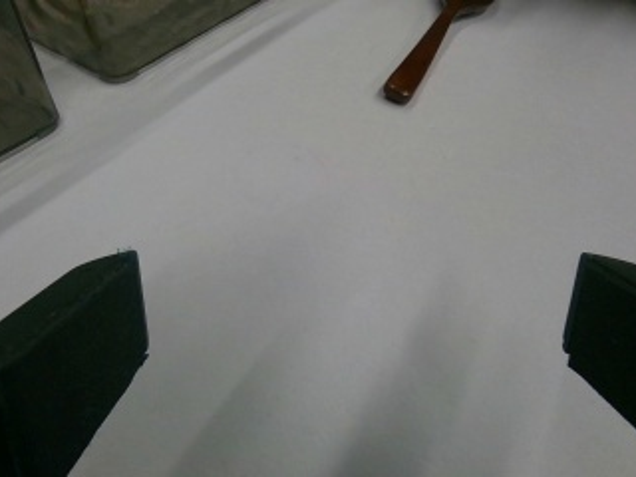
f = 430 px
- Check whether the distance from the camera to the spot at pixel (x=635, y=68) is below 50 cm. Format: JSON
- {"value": true}
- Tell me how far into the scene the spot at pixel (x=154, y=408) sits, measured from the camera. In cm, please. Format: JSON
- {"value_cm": 12.5}
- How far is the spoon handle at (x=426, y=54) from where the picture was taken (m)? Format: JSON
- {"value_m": 0.247}
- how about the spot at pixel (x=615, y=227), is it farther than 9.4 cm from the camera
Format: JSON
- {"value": true}
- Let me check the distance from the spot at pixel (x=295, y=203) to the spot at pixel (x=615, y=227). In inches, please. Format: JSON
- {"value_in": 5.6}
